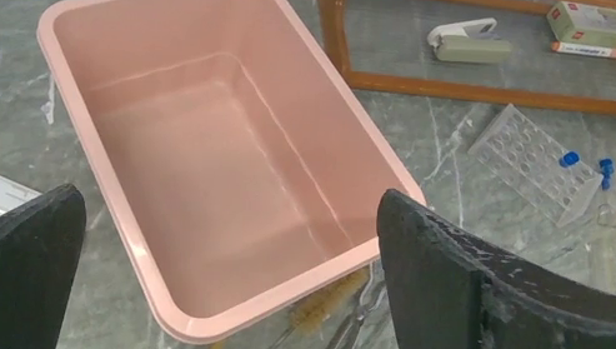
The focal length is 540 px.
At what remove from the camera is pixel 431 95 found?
66.8 cm

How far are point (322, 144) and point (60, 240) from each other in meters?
0.373

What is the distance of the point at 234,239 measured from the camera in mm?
513

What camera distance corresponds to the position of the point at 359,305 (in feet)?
1.728

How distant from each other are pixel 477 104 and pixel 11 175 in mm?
546

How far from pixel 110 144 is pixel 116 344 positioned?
0.618 feet

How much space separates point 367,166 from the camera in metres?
0.449

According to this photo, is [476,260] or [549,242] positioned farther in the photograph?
[549,242]

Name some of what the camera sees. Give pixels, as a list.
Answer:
- bin [99,99]

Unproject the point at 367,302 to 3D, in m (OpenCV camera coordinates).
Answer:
(0.055, 0.120, 0.533)

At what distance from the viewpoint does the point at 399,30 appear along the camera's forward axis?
28.53 inches

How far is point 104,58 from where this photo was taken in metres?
0.475

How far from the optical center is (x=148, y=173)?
0.515 meters

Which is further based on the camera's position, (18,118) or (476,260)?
(18,118)

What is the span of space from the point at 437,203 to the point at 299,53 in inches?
9.69

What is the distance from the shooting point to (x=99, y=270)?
464 millimetres

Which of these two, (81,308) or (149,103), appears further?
(149,103)

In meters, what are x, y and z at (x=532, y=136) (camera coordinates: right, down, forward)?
(0.278, -0.048, 0.702)
